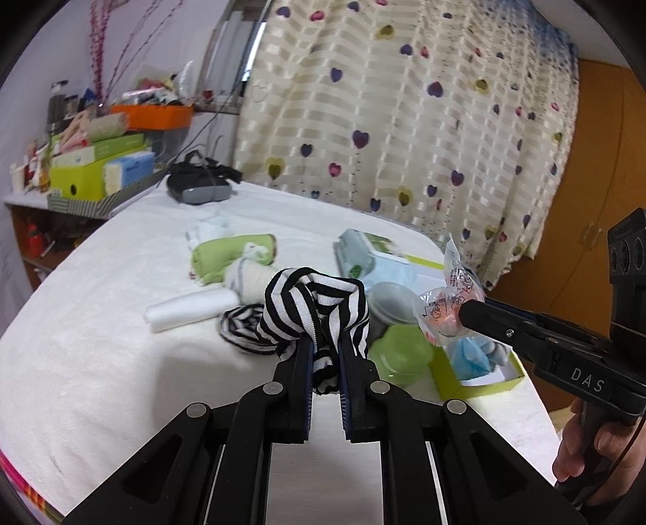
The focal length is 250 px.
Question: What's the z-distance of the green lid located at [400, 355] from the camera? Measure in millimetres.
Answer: Somewhere near 202 millimetres.

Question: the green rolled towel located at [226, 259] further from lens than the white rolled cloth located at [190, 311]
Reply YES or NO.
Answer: YES.

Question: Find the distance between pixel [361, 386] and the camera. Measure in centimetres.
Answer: It's about 8 centimetres away.

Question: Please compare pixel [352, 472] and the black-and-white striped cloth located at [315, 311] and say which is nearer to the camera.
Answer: Closer: the black-and-white striped cloth located at [315, 311]

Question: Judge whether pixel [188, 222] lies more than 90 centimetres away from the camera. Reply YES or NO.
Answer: NO.

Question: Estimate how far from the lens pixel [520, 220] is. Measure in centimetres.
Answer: 81 centimetres from the camera.

